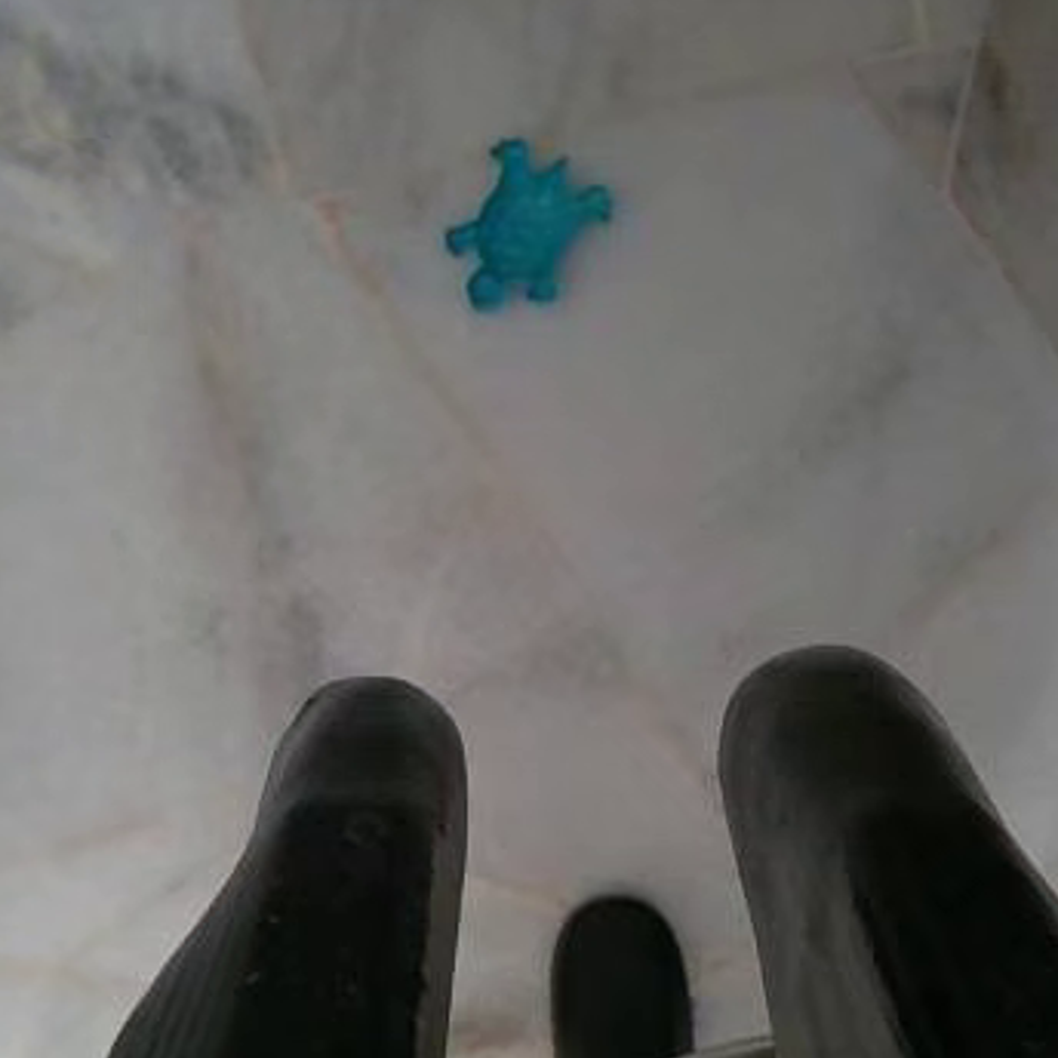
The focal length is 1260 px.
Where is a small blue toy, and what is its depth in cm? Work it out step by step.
Pixel: (530, 222)
Edge pixels: (471, 301), (566, 161)
Span in the image = √((566 − 471)² + (301 − 161)²) = 169 px
Physical span ≈ 9.3 cm
Depth = focal length × physical span ÷ span in the image = 1260 × 9.3 ÷ 169 = 69.3 cm
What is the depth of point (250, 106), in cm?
69.6
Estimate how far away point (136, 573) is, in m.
0.676
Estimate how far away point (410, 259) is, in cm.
68.7
